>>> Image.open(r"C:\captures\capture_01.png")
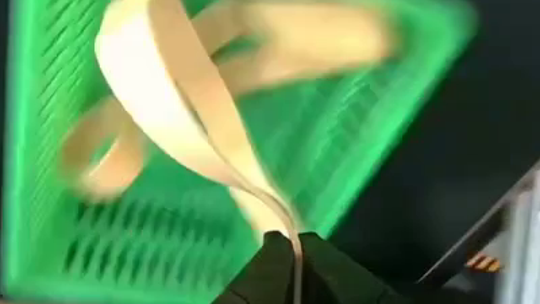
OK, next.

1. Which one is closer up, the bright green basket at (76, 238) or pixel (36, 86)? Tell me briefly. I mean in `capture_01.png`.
Looks like pixel (36, 86).
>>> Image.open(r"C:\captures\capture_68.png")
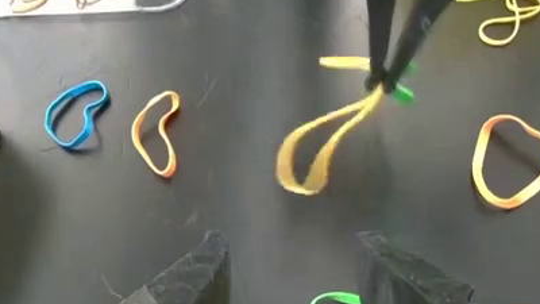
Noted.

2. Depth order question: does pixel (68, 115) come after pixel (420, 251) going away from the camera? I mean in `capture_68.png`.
yes
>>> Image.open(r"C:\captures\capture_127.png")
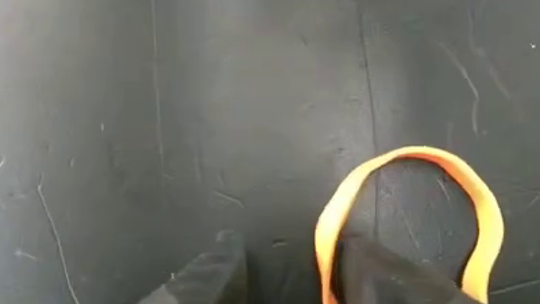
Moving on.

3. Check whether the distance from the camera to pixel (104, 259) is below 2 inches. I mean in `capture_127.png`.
no
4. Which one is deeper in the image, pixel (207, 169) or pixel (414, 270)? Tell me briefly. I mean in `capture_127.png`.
The more distant is pixel (207, 169).
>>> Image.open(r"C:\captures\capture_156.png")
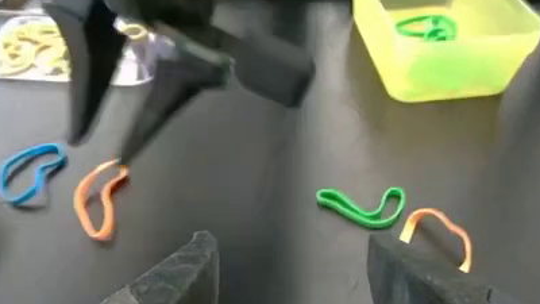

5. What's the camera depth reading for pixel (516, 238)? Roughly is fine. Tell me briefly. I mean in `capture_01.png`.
It's roughly 10 inches from the lens.
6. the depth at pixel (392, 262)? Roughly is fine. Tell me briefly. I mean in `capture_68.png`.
Depth: 3 inches.
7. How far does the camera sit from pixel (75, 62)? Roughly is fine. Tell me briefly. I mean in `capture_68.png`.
Roughly 15 inches from the viewpoint.
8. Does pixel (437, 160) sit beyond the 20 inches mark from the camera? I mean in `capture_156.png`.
no
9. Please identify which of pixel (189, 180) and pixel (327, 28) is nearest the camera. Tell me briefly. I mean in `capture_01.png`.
Pretty sure it's pixel (327, 28).
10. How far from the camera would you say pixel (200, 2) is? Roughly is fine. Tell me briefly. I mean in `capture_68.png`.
It's about 16 inches away.
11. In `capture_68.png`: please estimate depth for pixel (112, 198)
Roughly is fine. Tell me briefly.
Maybe 12 inches.
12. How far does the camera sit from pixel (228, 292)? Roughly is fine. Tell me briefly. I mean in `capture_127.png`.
Estimated at 3 inches.
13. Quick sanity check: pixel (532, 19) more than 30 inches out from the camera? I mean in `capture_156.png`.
no
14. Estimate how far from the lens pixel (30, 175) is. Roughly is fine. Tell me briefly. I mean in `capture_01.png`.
Somewhere near 5 inches.
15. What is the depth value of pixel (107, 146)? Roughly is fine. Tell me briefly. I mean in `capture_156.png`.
It's about 15 inches away.
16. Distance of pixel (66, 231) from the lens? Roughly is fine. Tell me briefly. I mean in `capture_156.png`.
The depth is 13 inches.
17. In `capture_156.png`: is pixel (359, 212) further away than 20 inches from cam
no
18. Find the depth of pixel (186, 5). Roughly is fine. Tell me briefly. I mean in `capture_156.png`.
I'd estimate 9 inches.
